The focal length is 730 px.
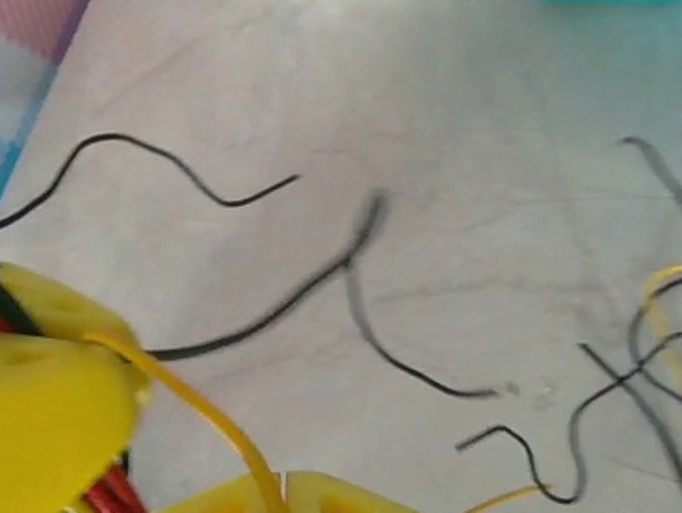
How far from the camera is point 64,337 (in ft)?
0.365

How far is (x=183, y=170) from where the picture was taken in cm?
46.9

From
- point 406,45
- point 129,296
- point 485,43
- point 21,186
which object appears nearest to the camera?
point 485,43

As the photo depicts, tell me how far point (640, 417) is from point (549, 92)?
0.464ft

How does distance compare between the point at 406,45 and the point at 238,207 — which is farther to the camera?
the point at 238,207

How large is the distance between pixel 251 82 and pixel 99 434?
0.372 metres

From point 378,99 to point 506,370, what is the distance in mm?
160

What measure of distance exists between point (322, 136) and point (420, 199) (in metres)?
0.080

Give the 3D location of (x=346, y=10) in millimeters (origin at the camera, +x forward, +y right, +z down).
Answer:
(418, 3, -142)

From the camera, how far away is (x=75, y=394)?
10.3 cm

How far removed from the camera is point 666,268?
0.277 meters

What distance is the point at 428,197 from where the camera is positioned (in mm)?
349

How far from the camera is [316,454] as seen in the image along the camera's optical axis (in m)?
0.346

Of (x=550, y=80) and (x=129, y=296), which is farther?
(x=129, y=296)

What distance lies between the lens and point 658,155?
0.290 meters

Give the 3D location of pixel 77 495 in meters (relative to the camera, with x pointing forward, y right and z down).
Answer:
(0.105, -0.039, 0.035)

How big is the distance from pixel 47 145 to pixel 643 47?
471 millimetres

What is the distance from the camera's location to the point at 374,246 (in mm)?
359

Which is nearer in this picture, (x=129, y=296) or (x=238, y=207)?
(x=238, y=207)

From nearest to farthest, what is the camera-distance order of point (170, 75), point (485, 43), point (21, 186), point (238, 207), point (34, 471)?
point (34, 471) < point (485, 43) < point (238, 207) < point (170, 75) < point (21, 186)

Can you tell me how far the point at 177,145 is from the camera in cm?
48.2

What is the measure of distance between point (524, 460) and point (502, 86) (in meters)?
0.165

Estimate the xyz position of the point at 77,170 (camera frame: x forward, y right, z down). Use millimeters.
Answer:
(553, -207, -68)
